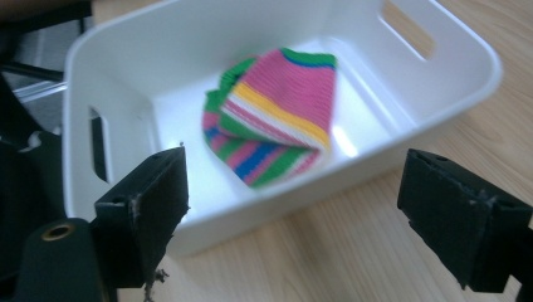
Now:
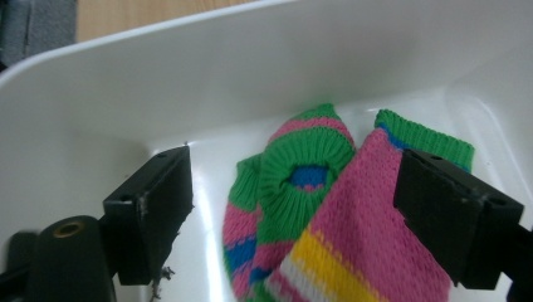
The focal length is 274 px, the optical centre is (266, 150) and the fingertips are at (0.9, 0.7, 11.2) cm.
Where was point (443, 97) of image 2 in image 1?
[318, 42]
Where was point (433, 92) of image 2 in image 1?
[311, 39]
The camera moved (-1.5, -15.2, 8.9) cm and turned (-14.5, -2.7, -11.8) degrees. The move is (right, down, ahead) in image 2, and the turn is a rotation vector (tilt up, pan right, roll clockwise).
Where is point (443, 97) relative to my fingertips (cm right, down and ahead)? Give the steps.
In image 1: (318, 42)
Lens distortion: small
Corrected for the turn = (318, 42) rotated by (14.5, 2.7, 11.8) degrees = (372, -33)
Shift in y = -33 - 97 = -130 px
Pixels from centre = -33 - 150 = -183 px
Depth = (focal length * move down - pixels from centre * move ahead) / shift = (274 * (-15.2) - (-183) * 8.9) / (-130) = (-4164.8 - (-1628.7)) / (-130) = -2536.1 / (-130) = 19.5 cm
Right of the camera = (x - centre x) * depth / focal length = (443 - 266) * 19.5 / 274 = 12.6 cm
Down from the camera = (y - centre y) * depth / focal length = (97 - 150) * 19.5 / 274 = -3.8 cm
From the fingertips = (right, down, depth) - fingertips = (12.6, -3.8, 19.5) - (0.9, 0.7, 11.2) = (11.7, -4.5, 8.3) cm
Is that point where the fingertips would close? no
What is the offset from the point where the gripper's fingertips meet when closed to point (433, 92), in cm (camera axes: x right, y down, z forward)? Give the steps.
In image 1: (311, 39)
Lens distortion: small
Corrected for the turn = (311, 39) rotated by (14.5, 2.7, 11.8) degrees = (365, -39)
Shift in y = -39 - 92 = -131 px
Pixels from centre = -39 - 150 = -189 px
Depth = (focal length * move down - pixels from centre * move ahead) / shift = (274 * (-15.2) - (-189) * 8.9) / (-131) = (-4164.8 - (-1682.1)) / (-131) = -2482.7 / (-131) = 19.0 cm
Right of the camera = (x - centre x) * depth / focal length = (433 - 266) * 19.0 / 274 = 11.6 cm
Down from the camera = (y - centre y) * depth / focal length = (92 - 150) * 19.0 / 274 = -4.0 cm
From the fingertips = (right, down, depth) - fingertips = (11.6, -4.0, 19.0) - (0.9, 0.7, 11.2) = (10.7, -4.7, 7.8) cm
Is that point where the fingertips would close? no
